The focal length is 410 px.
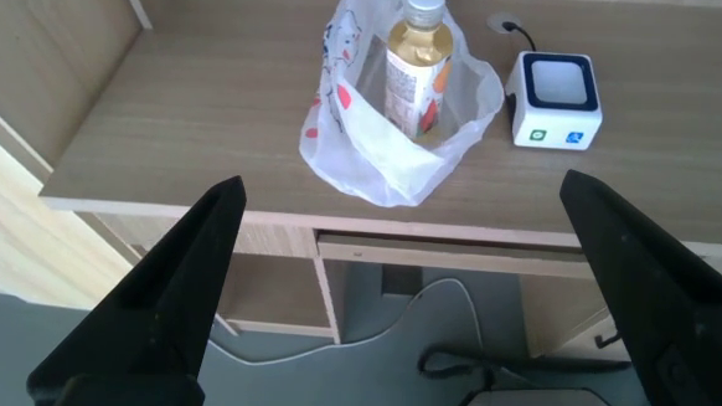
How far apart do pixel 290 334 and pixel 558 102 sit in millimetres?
861

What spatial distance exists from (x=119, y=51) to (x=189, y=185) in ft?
0.987

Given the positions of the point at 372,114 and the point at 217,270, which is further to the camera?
the point at 372,114

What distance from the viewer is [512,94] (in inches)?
20.87

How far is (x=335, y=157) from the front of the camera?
455 millimetres

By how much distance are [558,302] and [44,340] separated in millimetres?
1365

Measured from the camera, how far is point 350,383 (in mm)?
1000

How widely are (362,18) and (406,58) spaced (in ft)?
0.322

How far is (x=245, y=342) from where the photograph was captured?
106.1 cm

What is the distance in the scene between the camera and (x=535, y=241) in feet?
1.520

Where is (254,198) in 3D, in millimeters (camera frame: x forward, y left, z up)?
(473, 123, 5)

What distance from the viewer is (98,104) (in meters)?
0.559

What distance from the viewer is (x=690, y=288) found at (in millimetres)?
83

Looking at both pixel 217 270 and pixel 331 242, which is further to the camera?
pixel 331 242

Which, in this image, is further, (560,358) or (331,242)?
(560,358)

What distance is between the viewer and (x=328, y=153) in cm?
45.4

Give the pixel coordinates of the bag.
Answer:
[395, 123]

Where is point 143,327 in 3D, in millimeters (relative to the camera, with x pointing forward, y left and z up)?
(76, 41, -23)
